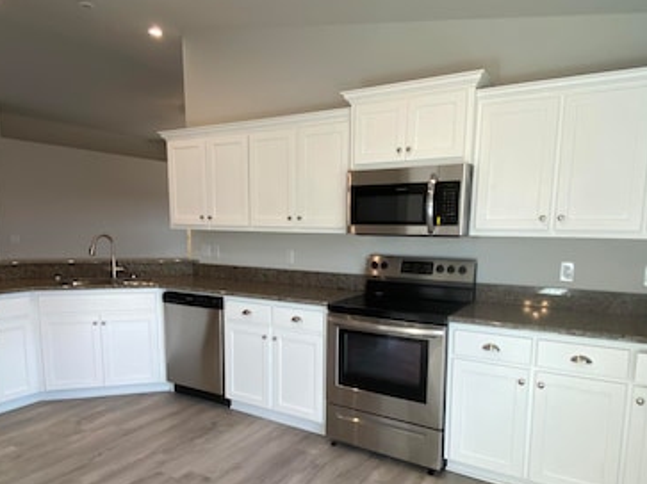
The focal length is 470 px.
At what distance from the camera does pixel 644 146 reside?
2445 millimetres

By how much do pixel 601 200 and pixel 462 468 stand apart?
5.56 ft

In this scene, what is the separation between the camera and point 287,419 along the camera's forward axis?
3329 mm

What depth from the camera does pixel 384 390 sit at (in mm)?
2826

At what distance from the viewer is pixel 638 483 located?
2177 mm

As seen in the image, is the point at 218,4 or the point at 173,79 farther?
the point at 173,79

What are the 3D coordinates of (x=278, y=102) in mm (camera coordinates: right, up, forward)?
(-366, 1106, 3973)

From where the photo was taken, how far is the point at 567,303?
2840mm

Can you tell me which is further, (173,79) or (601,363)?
(173,79)

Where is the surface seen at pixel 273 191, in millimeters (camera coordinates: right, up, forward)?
(-385, 362, 3658)

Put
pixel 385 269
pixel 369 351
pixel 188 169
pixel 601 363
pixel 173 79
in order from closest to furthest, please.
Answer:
1. pixel 601 363
2. pixel 369 351
3. pixel 385 269
4. pixel 188 169
5. pixel 173 79

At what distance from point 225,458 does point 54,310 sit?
1.95 metres

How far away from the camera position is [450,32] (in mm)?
3263

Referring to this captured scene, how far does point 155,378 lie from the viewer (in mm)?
3900

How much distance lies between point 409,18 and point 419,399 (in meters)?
2.50

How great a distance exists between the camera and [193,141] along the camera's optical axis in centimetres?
409

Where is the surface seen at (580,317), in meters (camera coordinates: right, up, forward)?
(1.44, -0.44, 2.62)

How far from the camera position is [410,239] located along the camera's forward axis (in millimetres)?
3381

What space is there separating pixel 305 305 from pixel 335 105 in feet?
5.18

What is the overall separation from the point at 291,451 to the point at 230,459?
40 centimetres

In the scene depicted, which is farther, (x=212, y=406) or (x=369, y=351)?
(x=212, y=406)

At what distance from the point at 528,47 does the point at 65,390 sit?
13.8ft

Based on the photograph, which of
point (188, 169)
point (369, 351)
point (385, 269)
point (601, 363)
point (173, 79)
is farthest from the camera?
point (173, 79)
